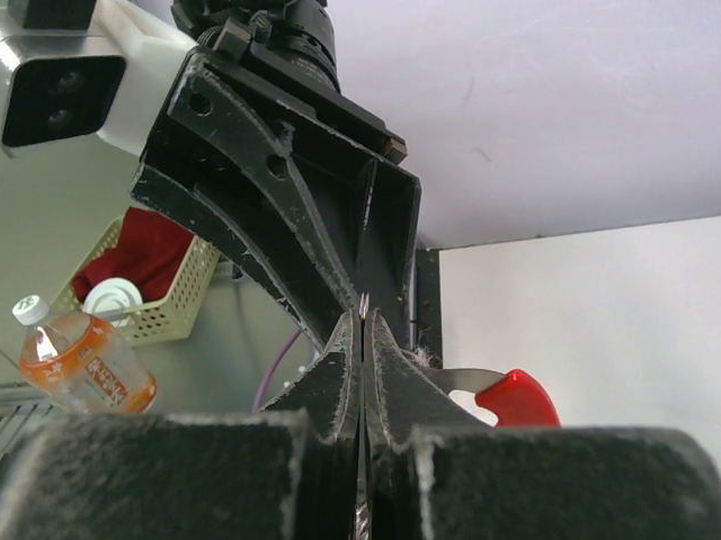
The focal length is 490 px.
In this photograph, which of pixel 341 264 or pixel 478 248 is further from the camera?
pixel 478 248

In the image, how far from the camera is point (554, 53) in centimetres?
60.7

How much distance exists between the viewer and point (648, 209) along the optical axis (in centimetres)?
73.3

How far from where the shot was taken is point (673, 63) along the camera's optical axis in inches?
23.55

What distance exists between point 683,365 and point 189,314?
647mm

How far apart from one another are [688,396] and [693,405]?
0.41 inches

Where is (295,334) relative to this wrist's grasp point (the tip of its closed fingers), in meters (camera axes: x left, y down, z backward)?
(0.090, 0.072, -0.522)

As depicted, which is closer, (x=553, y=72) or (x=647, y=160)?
(x=553, y=72)

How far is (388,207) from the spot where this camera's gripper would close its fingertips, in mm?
70

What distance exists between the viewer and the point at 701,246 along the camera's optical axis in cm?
62.6

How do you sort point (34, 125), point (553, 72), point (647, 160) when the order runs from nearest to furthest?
point (34, 125)
point (553, 72)
point (647, 160)

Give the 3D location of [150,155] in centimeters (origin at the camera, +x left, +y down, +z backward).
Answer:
(7.9, -4.3, -18.3)

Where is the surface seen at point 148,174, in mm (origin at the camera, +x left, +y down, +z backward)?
(80, -36, -185)

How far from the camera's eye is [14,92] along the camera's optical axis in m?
0.154

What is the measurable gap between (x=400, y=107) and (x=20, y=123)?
567 mm

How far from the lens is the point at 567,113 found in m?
0.653

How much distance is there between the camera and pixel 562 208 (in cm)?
74.9

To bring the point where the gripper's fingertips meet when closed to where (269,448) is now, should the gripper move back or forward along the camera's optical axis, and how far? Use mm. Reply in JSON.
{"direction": "back", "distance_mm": 117}

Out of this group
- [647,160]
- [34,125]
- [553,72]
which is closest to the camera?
[34,125]

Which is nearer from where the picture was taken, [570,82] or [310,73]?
[310,73]

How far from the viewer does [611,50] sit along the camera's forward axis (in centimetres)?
59.6

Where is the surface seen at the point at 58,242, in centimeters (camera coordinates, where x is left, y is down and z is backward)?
(60.2, -5.5, -97.0)

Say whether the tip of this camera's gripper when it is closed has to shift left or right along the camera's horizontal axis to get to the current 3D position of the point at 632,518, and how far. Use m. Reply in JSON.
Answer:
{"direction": "right", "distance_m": 0.016}

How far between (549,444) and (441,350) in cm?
58.4

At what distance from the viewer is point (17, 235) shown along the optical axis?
101.7cm

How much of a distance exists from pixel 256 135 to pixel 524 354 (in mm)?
483

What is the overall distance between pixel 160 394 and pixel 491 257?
50.0 cm
